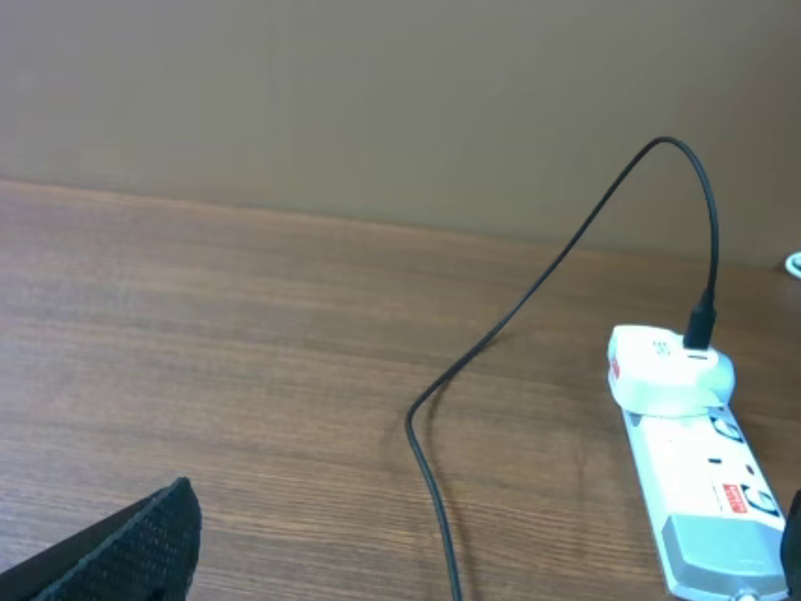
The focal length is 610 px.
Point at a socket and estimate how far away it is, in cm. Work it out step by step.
Position in the image: (695, 467)
Edges: (662, 329), (737, 597)
Span in pixels = √((737 - 662)² + (597 - 329)²) = 278 px
Actual span ≈ 15.2 cm
Distance = focal length · actual span / span in pixels = 610 · 15.2 / 278 = 33.4 cm
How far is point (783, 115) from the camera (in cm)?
56.1
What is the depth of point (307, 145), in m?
0.587
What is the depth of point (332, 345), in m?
0.424
